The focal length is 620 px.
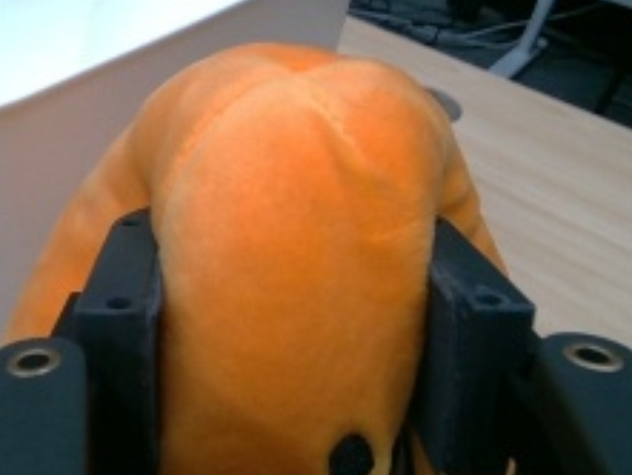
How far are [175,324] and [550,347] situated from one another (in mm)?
43

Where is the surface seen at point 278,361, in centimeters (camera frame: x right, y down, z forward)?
(-0.5, 1.5, 7.5)

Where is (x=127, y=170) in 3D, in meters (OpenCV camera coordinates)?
(-0.032, -0.011, 0.102)

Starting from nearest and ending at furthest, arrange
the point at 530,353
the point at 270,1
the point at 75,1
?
the point at 530,353, the point at 270,1, the point at 75,1

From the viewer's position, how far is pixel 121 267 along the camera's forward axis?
0.078 m

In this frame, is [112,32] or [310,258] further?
[112,32]

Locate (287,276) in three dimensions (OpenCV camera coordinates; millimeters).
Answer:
(-4, 5, 76)

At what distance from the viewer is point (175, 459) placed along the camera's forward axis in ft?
0.249

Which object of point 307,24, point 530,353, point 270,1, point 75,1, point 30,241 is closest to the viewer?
point 530,353

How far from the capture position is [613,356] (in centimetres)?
7.3

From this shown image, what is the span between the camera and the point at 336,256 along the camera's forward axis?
7.8cm

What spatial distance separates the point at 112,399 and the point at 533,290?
1.032 feet

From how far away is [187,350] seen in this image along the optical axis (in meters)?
0.075

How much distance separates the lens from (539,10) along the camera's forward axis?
1820mm

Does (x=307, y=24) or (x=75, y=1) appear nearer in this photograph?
(x=307, y=24)

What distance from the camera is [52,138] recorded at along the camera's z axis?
0.543 ft

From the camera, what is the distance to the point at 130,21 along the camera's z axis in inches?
15.08

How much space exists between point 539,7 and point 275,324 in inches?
77.32

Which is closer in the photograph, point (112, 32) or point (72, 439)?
point (72, 439)

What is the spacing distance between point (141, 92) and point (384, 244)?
0.133 metres

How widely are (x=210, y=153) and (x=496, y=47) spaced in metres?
2.038

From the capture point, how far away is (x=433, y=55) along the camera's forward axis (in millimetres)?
529
